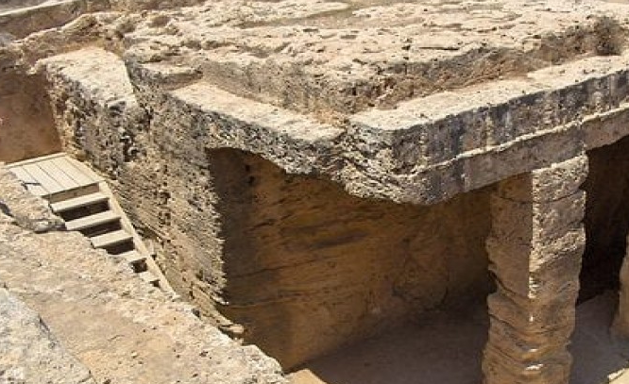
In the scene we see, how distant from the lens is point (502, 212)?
5995 mm

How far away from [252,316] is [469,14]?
340cm

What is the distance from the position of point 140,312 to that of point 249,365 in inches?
22.8

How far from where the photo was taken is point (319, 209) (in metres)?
7.11

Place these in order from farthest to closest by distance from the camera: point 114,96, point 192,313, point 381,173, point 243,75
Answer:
point 114,96 → point 243,75 → point 381,173 → point 192,313

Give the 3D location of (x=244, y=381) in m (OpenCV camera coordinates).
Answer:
(-0.26, 0.71, 2.88)

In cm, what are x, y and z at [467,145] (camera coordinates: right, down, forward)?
(105, -32, 523)

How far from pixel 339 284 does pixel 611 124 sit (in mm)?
2992

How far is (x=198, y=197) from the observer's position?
21.5ft

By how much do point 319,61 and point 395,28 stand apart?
4.06ft

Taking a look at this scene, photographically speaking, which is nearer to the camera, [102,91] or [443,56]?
[443,56]

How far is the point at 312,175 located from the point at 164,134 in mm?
1943

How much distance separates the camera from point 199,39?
22.5ft

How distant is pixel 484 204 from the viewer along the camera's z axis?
26.8 feet

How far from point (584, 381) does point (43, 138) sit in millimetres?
6555

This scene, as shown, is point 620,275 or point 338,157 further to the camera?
point 620,275

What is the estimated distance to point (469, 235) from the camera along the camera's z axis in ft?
27.2

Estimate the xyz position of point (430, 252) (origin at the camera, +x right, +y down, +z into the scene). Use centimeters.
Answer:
(123, 64, 810)

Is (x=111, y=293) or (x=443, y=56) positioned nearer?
(x=111, y=293)

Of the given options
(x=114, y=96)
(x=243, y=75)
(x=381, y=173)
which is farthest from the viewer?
(x=114, y=96)

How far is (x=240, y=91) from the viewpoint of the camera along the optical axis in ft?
20.3

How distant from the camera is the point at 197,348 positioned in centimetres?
307

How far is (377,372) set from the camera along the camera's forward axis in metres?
7.54
